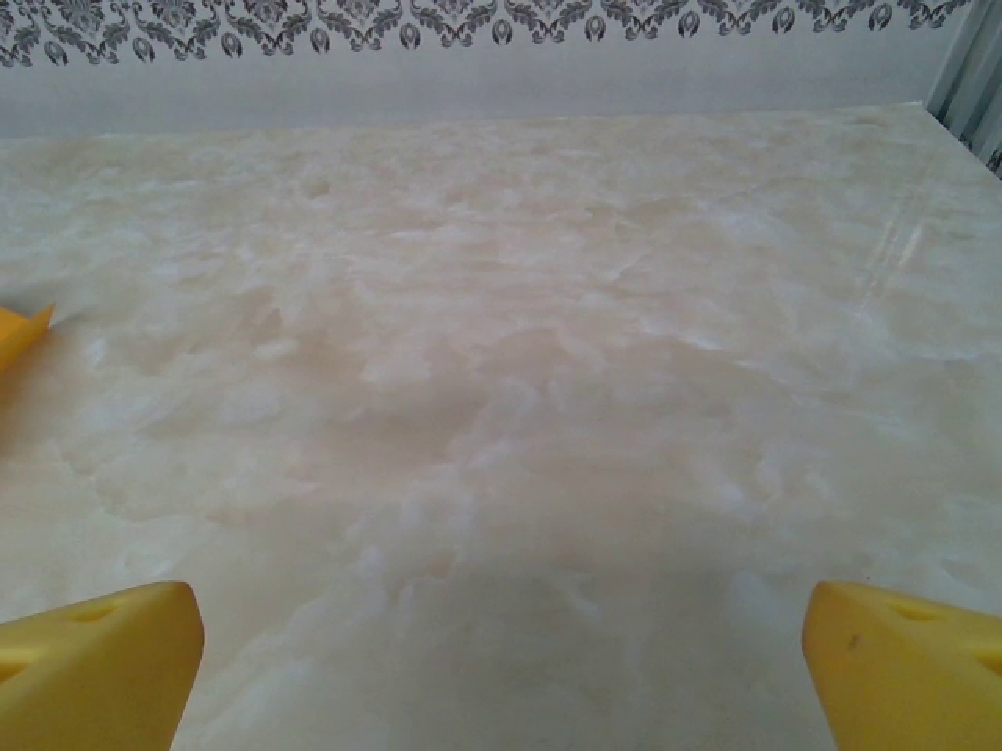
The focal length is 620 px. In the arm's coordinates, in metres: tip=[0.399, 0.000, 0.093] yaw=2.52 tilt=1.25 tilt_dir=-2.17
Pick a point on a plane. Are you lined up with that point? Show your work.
Plane: pixel (18, 334)
Going straight down, the gripper lands: below the picture
Offset right in the picture ≈ -0.203 m
Offset up in the picture ≈ 0.152 m
Picture right, in the arm's axes = (cos(yaw), sin(yaw)) = (cos(2.52), sin(2.52)) = (-0.813, 0.582)
Picture up, in the arm's axes = (-sin(yaw), cos(yaw)) = (-0.582, -0.813)
Move = offset right × picture right + offset up × picture up = -0.203 × (-0.813, 0.582) + 0.152 × (-0.582, -0.813) = (0.077, -0.242) m
New position = tip + move = (0.399, 0.000) + (0.077, -0.242) = (0.476, -0.242) m
Length of the move = √(0.077² + (-0.242)²) = 0.254 m
Lined up (within 0.02 m)? 0.254 ≥ 0.02, so no
